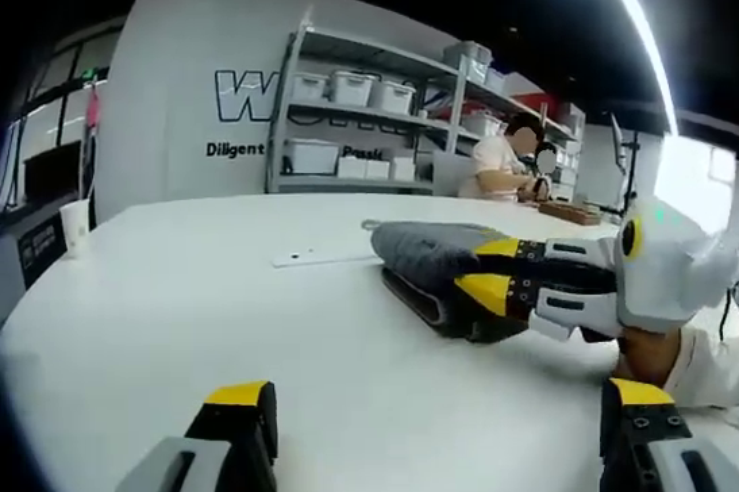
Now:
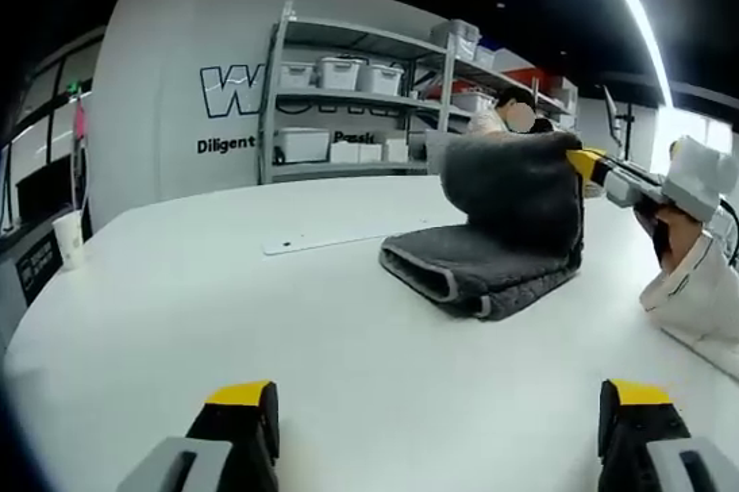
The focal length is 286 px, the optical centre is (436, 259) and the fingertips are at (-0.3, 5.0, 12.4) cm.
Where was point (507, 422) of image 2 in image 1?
[495, 440]
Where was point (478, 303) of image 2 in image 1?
[469, 327]
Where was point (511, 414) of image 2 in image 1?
[499, 433]
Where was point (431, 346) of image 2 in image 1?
[424, 365]
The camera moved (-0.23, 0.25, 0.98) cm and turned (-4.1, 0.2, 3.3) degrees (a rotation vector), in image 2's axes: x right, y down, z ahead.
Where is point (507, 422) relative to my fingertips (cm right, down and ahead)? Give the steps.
Same point in image 1: (495, 440)
Lens distortion: too large to triangulate
Estimated depth ≈ 13.3 cm
Right of the camera ≈ 3.8 cm
Down from the camera ≈ 8.8 cm
From the fingertips = (right, down, depth) − fingertips = (3.8, 8.8, 13.3) − (-0.3, 5.0, 12.4) = (4.1, 3.8, 0.9) cm
Is that point where the fingertips would close? no
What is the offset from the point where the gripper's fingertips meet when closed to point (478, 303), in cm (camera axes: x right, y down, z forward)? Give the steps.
Same point in image 1: (469, 327)
Lens distortion: small
Corrected for the turn = (469, 327) rotated by (4.1, -0.2, -3.3) degrees = (471, 304)
Disparity in x = 471 − 478 = -7 px, too small to triangulate
Estimated depth ≈ 23.4 cm
Right of the camera ≈ 3.6 cm
Down from the camera ≈ 3.7 cm
From the fingertips = (right, down, depth) − fingertips = (3.6, 3.7, 23.4) − (-0.3, 5.0, 12.4) = (3.9, -1.3, 11.0) cm
Is that point where the fingertips would close? no
